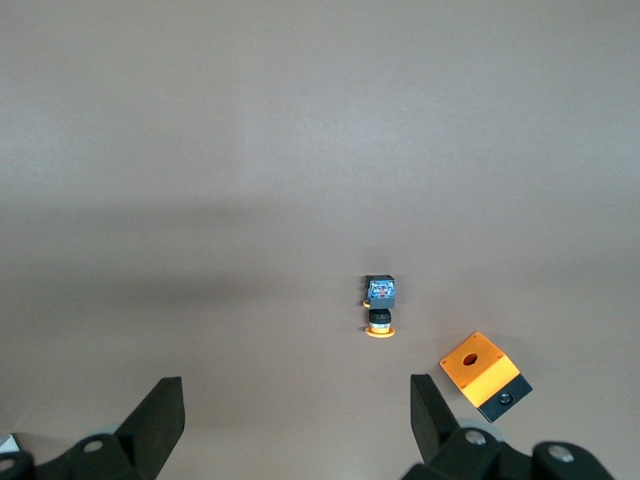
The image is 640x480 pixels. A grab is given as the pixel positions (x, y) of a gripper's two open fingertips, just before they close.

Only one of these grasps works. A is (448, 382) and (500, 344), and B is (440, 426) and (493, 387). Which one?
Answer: A

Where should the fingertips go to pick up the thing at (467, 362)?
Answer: [[460, 399], [513, 356]]

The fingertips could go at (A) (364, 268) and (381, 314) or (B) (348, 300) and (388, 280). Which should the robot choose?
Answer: A

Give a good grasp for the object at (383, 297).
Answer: [[357, 292], [399, 288]]

